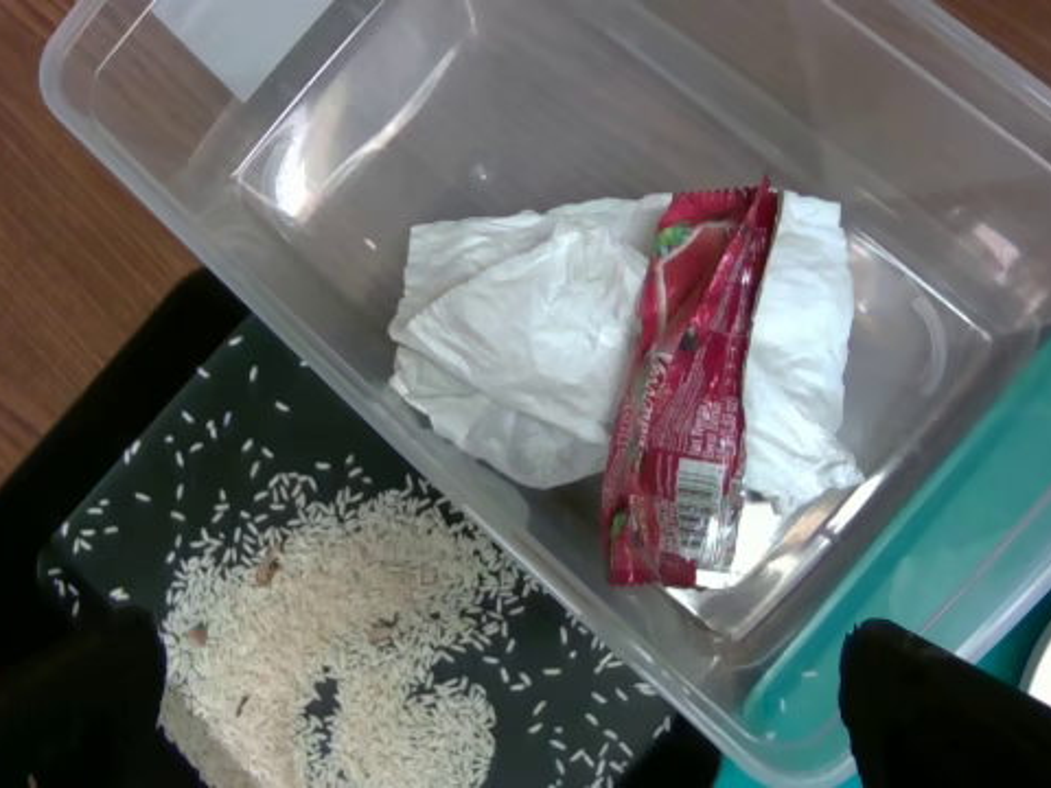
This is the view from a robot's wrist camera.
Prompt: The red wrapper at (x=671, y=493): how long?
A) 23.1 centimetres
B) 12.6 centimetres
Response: B) 12.6 centimetres

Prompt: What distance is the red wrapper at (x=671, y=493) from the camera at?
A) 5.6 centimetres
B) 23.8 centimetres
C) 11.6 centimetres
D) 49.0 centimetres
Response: B) 23.8 centimetres

